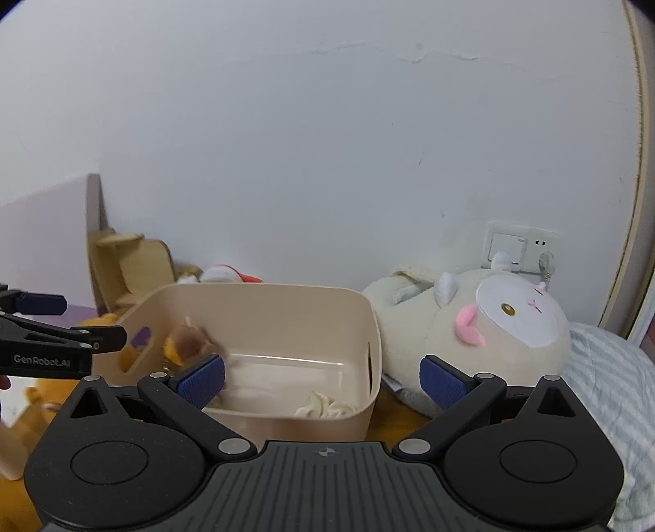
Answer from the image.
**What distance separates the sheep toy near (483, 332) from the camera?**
273 millimetres

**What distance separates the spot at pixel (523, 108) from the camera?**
370 millimetres

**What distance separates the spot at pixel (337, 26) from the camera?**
354 millimetres

